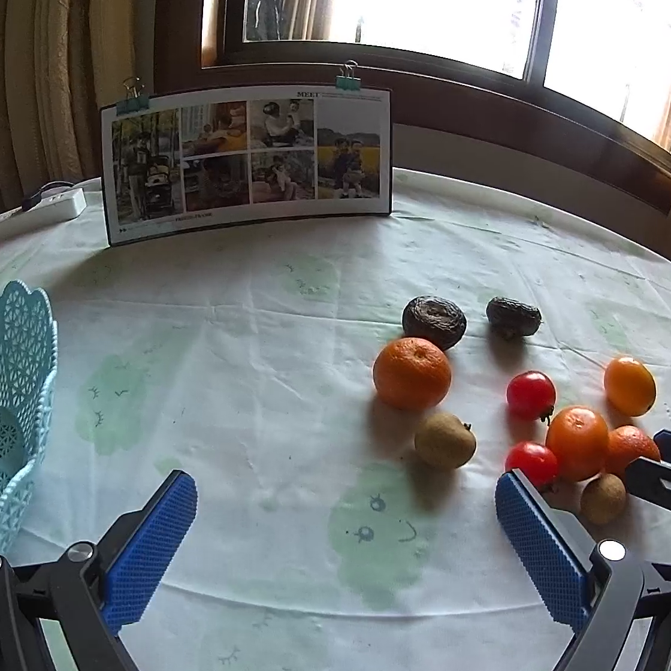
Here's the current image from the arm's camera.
The large orange seen at 411,371 doesn't move. Which way, right or left, does the red tomato seen at 534,460 need to travel in the image to reach it? Left.
Does the large orange seen at 411,371 stay within the width that fits between gripper fingers opened to 20 mm? No.
